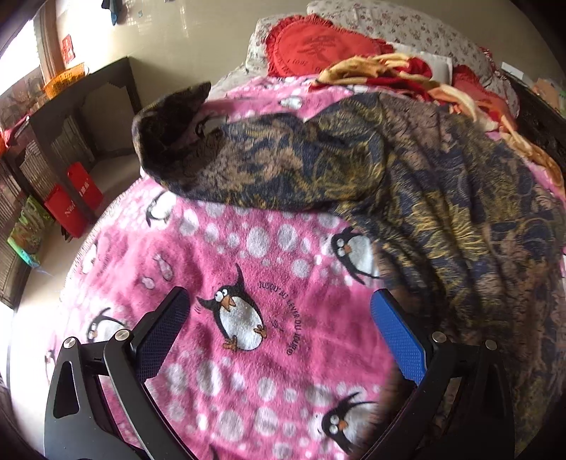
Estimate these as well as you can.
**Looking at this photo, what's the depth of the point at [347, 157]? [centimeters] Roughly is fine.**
19 cm

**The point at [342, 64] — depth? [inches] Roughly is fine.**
12 in

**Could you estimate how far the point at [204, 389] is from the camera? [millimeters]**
103 mm

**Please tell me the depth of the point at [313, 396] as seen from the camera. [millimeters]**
107 mm

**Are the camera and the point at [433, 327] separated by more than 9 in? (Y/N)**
N

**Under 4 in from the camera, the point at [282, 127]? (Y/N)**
N

